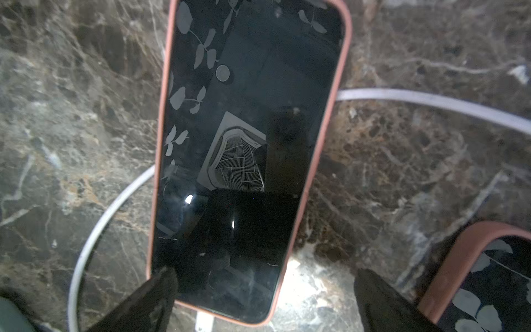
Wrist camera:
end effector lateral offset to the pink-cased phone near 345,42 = right: 1.4 inches
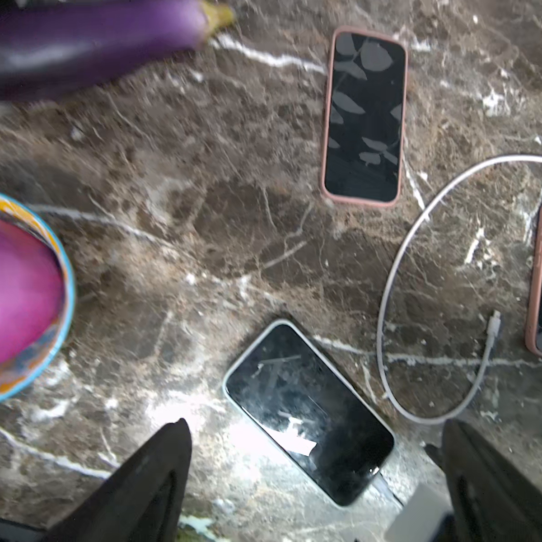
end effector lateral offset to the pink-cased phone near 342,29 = right: 1.0 inches
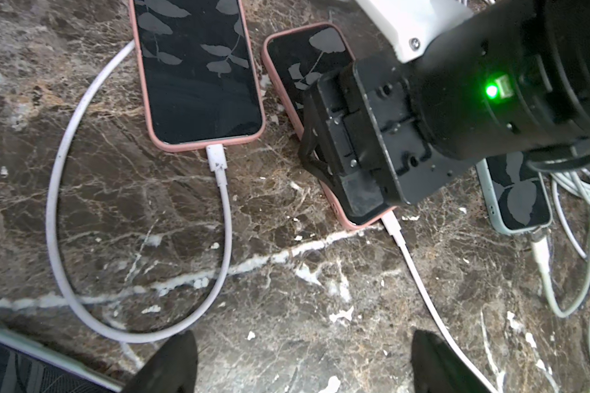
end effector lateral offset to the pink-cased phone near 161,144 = left: 3.3 inches
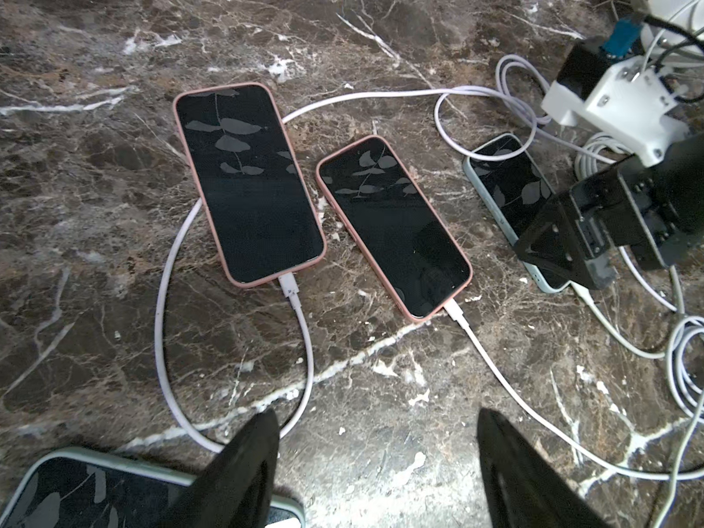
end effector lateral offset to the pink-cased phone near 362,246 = left: 0.5 inches
